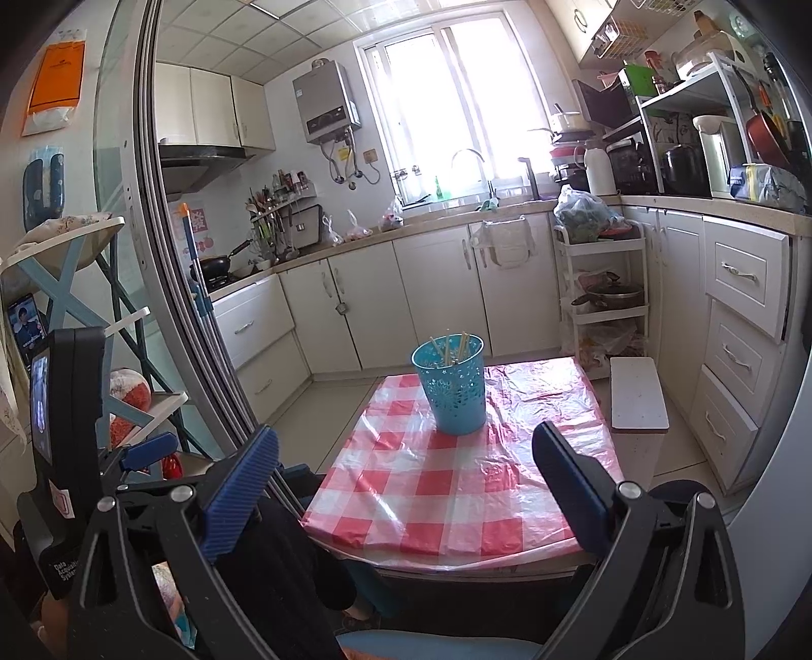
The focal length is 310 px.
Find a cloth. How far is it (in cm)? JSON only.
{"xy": [410, 496], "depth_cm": 45.5}
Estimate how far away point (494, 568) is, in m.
0.30
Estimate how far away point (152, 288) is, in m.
0.46
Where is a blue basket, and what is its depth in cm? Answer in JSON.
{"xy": [455, 390], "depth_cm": 52.4}
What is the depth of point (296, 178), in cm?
185.8
